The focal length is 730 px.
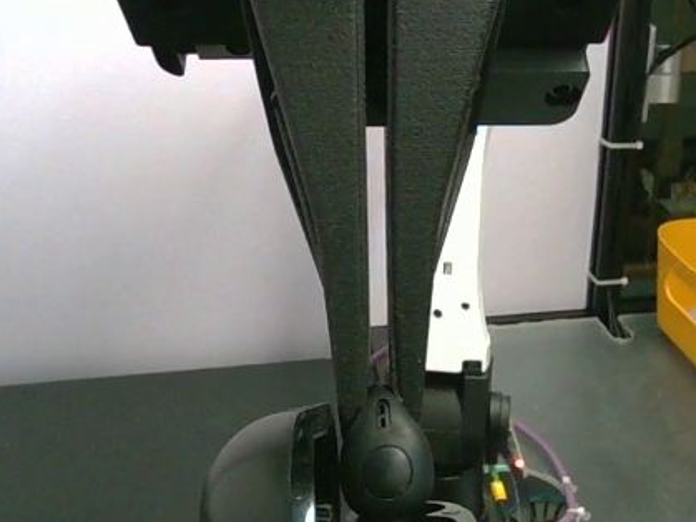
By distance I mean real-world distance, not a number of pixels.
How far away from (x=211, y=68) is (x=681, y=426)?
0.559 metres

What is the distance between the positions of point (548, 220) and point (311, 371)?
12.26 inches

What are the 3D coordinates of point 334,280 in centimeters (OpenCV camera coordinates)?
(-0.2, 0.3, 12.6)

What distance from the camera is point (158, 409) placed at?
2.336ft

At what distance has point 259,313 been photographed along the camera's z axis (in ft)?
2.676

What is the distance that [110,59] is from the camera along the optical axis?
0.705m

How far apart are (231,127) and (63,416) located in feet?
1.049

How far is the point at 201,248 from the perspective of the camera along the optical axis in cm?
78.4

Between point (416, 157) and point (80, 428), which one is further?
point (80, 428)

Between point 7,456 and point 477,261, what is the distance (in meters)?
0.464

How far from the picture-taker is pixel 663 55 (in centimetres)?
70.9

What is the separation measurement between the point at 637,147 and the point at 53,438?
643 mm

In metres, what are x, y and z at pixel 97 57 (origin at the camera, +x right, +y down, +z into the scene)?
(-0.238, -0.195, 0.704)

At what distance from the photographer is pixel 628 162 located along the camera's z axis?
75.8cm

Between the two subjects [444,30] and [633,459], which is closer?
[444,30]

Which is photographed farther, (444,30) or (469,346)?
(469,346)

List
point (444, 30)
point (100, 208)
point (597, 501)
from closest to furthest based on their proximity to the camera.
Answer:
point (444, 30) → point (597, 501) → point (100, 208)

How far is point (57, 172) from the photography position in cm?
74.2

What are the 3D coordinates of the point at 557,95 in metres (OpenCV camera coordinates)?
(0.048, -0.038, 0.162)

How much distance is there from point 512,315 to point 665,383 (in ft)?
0.642

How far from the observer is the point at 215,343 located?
82.5cm

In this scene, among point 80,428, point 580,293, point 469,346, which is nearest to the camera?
point 469,346

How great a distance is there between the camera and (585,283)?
83.3 cm
